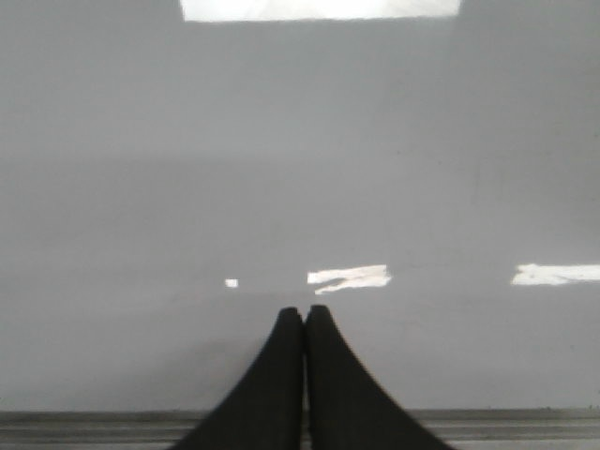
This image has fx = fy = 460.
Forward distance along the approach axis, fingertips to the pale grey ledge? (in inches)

around 0.4 inches

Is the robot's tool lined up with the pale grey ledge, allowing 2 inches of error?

no

